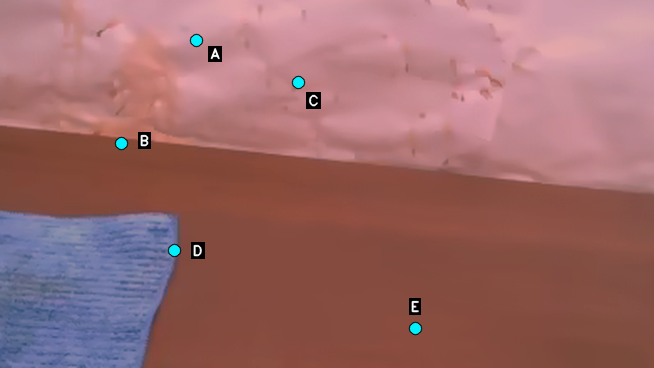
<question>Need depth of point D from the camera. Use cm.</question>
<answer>41.6 cm.</answer>
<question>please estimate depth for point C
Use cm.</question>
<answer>59.6 cm.</answer>
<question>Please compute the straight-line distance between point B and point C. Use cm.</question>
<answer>20.4 cm.</answer>
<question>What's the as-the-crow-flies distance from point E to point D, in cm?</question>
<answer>19.1 cm.</answer>
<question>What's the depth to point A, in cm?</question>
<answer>56.7 cm.</answer>
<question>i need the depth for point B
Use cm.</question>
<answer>57.7 cm.</answer>
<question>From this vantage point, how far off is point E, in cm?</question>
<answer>38.9 cm.</answer>
